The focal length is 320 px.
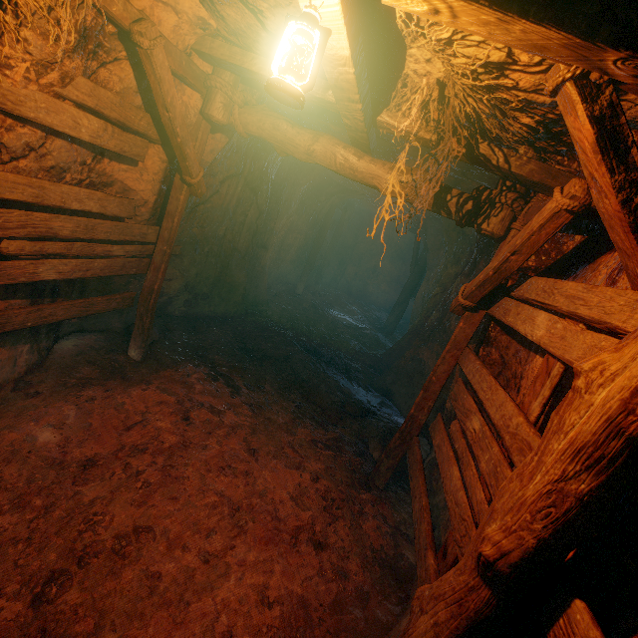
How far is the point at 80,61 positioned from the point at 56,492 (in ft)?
12.5

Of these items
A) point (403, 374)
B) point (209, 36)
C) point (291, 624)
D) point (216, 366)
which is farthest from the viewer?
point (403, 374)

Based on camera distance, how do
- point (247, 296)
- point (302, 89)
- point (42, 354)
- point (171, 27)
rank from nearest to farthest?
point (302, 89)
point (171, 27)
point (42, 354)
point (247, 296)

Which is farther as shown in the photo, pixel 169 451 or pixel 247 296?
pixel 247 296

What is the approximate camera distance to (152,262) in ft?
15.3

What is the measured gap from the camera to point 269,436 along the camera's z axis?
4590 millimetres

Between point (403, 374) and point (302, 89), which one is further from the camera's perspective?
point (403, 374)

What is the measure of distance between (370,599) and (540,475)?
104 inches

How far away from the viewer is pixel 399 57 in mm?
2604

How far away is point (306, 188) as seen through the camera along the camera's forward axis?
10.5m

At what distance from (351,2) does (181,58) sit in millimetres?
2584

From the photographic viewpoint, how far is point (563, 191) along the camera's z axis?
2348 mm

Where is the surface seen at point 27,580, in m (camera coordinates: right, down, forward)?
(-2.05, 1.84, 2.24)

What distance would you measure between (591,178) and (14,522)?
4720 millimetres

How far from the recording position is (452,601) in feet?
5.39

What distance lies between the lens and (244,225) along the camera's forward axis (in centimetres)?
759

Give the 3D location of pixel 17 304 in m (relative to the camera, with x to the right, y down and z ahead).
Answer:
(-3.43, -0.16, 3.63)

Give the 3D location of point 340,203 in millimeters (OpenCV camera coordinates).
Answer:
(897, -4819, 13352)

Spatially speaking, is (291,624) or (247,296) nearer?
(291,624)

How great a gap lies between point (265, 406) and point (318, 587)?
8.73 feet

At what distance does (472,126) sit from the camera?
123 inches

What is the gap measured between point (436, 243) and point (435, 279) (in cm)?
180

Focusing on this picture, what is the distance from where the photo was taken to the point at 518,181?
10.6 ft
